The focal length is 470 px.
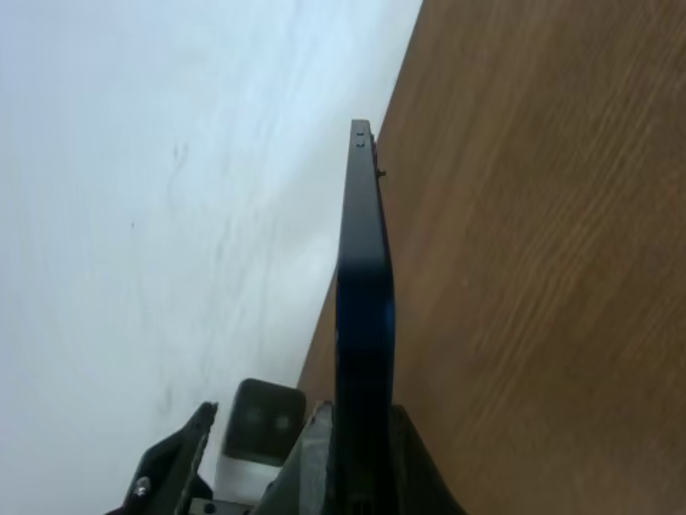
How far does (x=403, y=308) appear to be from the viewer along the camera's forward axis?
46.6 cm

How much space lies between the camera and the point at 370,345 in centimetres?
7.2

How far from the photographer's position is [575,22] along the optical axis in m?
0.323

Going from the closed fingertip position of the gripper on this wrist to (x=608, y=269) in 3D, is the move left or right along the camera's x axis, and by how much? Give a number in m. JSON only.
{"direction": "right", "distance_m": 0.178}

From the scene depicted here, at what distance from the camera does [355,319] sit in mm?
72

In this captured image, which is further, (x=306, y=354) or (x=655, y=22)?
(x=306, y=354)

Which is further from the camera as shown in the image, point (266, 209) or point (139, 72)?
point (266, 209)

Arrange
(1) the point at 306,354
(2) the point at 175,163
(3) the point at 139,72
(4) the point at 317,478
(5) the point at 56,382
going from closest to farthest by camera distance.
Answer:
(4) the point at 317,478, (3) the point at 139,72, (2) the point at 175,163, (5) the point at 56,382, (1) the point at 306,354

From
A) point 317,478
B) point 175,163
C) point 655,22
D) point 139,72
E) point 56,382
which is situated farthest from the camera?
point 56,382

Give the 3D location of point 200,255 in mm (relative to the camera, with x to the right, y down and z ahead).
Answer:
(-134, -2, 449)

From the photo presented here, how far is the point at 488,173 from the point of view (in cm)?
38.5

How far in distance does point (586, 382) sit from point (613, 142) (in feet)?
0.556

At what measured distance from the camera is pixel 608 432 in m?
0.310

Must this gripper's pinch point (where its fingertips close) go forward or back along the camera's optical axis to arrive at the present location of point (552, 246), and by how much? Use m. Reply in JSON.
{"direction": "forward", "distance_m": 0.246}

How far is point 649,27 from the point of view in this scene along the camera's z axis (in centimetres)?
28.5

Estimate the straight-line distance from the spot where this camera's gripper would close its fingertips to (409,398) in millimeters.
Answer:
388

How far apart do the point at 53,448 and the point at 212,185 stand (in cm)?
30.6

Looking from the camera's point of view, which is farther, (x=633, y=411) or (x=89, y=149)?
(x=89, y=149)

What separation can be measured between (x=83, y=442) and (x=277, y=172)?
0.338 metres

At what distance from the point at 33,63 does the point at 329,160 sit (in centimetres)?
25.2

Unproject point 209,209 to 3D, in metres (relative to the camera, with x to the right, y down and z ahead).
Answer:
(-0.121, -0.044, 0.429)

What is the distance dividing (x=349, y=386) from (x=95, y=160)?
35.3 centimetres

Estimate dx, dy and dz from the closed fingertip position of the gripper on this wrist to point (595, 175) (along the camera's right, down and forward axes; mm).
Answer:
(172, -92, 219)

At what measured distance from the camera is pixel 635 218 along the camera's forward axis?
294 millimetres

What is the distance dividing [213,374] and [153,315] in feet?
0.390

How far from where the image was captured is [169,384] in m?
0.508

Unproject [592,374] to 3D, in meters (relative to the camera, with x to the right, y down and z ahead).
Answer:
(0.177, 0.083, 0.318)
